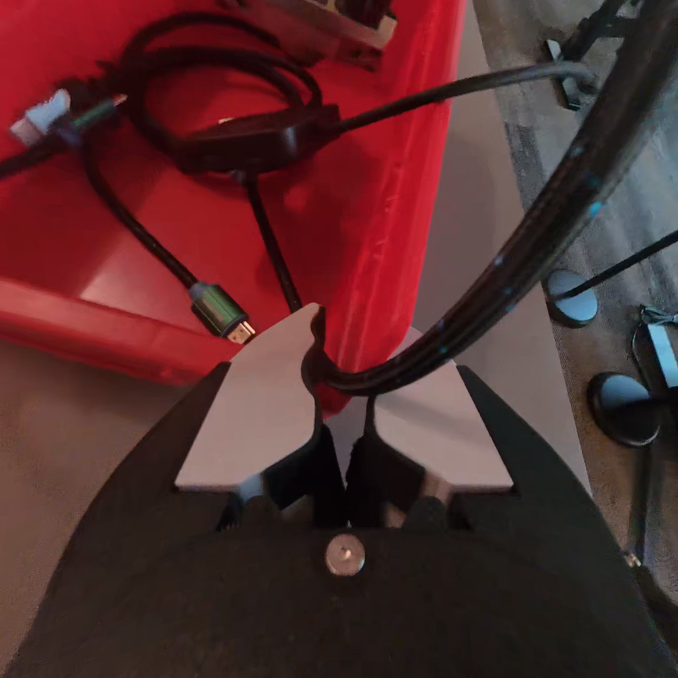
the depth at the spot at (664, 334), in millimetres? Number only.
Answer: 1202
Out of the spot at (266, 20) and the spot at (549, 550), which one is the farther away?
Answer: spot at (266, 20)
By what amount is the spot at (165, 266) deeper than the spot at (439, 145), in millimetres? Number only.
Answer: 59
Please tell me the depth of the spot at (113, 502) as seen from the camera. Use millimetres. Number only.
Answer: 62
What's the distance to the spot at (278, 485) from the camera position, in millimetres? Number only.
Answer: 69
